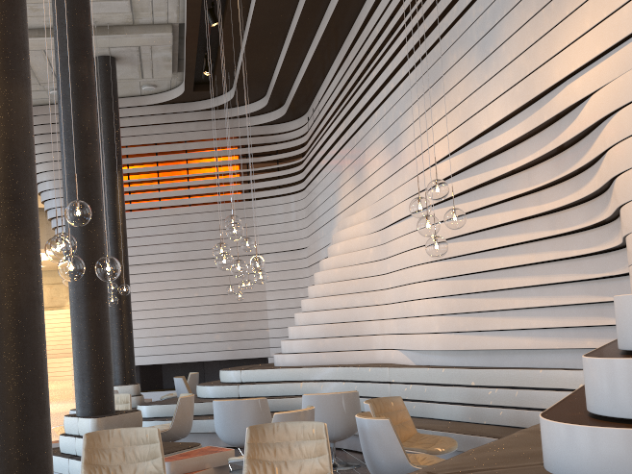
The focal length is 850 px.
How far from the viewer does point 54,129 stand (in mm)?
16429

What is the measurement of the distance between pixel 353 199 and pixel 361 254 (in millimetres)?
1199

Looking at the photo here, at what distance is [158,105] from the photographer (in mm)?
16490

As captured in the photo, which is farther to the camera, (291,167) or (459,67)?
(291,167)

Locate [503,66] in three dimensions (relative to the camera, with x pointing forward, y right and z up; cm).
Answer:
(659, 139, 127)

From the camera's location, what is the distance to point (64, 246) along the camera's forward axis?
16.8 ft

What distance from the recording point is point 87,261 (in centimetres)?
797

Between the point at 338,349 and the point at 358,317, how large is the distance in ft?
1.65

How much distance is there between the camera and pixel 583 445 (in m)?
2.42

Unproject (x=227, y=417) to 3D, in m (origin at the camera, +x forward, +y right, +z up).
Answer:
(8.13, -0.86, -1.76)

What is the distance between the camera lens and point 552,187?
6.59 metres

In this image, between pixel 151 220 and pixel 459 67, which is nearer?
pixel 459 67

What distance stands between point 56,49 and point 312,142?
7.47m

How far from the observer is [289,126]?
16.5m

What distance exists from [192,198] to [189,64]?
3003mm

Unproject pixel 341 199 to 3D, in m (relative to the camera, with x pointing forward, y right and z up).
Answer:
(12.48, 0.37, 0.54)

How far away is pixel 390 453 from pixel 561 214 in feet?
7.57

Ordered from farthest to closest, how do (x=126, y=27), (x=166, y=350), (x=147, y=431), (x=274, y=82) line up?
(x=166, y=350), (x=274, y=82), (x=126, y=27), (x=147, y=431)

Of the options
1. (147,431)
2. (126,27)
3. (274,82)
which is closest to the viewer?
(147,431)

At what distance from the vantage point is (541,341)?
740 centimetres

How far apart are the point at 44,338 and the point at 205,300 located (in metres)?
12.6

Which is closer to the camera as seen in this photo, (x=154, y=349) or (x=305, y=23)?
(x=305, y=23)

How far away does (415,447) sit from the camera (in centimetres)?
704
